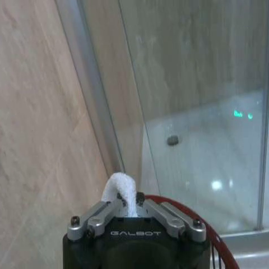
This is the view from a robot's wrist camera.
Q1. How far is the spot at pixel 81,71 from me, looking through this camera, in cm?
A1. about 34.3 centimetres

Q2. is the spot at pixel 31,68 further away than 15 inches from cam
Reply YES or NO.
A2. NO

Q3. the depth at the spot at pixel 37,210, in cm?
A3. about 19.9 centimetres

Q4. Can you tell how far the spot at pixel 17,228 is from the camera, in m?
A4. about 0.168 metres

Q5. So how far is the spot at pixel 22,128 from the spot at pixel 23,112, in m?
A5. about 0.015 metres

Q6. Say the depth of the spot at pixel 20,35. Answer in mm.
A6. about 211 millimetres

